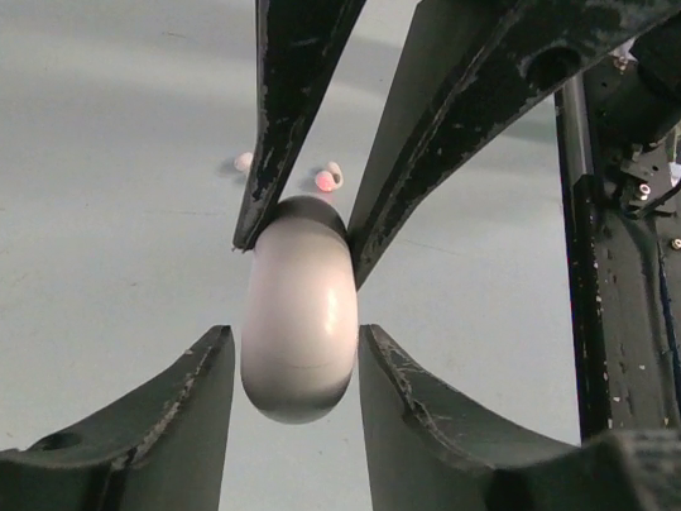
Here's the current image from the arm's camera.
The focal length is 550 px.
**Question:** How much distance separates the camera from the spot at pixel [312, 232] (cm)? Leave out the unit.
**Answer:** 13.0

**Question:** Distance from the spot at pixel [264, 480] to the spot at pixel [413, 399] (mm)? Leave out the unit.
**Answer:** 289

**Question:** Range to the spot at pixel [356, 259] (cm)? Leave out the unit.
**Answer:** 13.6

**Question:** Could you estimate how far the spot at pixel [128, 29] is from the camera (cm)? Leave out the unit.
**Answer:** 52.2

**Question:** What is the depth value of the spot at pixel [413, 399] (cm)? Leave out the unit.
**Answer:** 9.4

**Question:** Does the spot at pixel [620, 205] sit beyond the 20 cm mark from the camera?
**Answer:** yes

